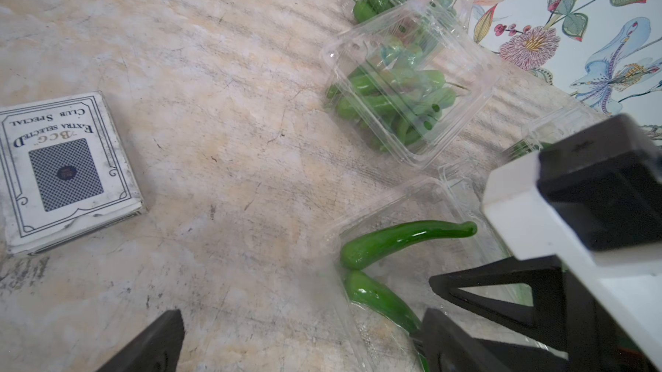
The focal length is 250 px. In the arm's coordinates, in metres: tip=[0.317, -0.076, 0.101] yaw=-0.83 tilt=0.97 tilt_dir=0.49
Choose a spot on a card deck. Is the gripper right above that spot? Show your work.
Card deck: pixel (60, 172)
Spot straight below the gripper: (260, 320)
Offset right in the image ≈ -0.131 m
Offset up in the image ≈ 0.078 m
Image right, in the arm's axes = (cos(yaw), sin(yaw)) = (cos(-0.83), sin(-0.83)) = (0.675, -0.738)
Image up, in the arm's axes = (-sin(yaw), cos(yaw)) = (0.738, 0.675)
Move = offset right * image right + offset up * image up = -0.131 * (0.675, -0.738) + 0.078 * (0.738, 0.675) = (-0.031, 0.149) m
New position = tip + move = (0.317, -0.076) + (-0.031, 0.149) = (0.286, 0.073) m
Distance to move = sqrt((-0.031)^2 + 0.149^2) = 0.152 m
Lined up (within 0.02 m)? 0.152 >= 0.02, so no
